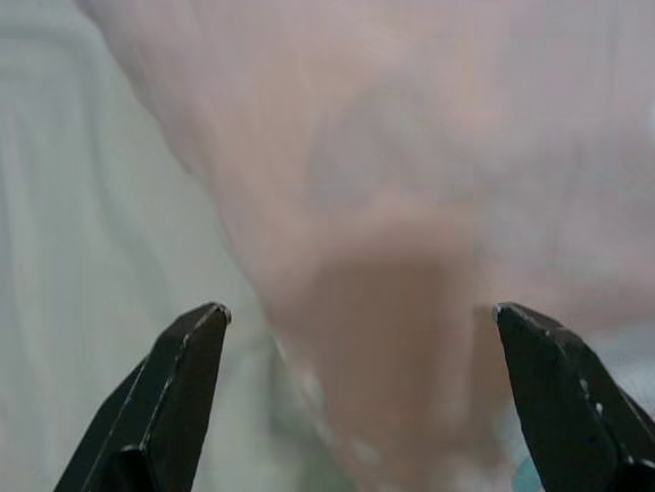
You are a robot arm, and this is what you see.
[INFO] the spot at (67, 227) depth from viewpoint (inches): 12
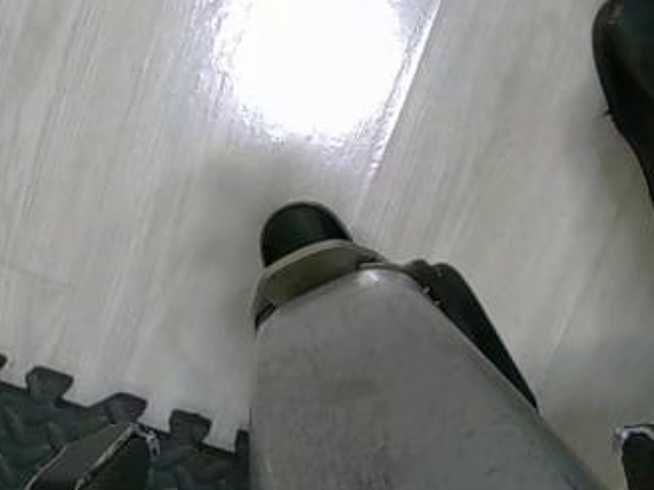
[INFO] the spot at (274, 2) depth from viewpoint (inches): 24
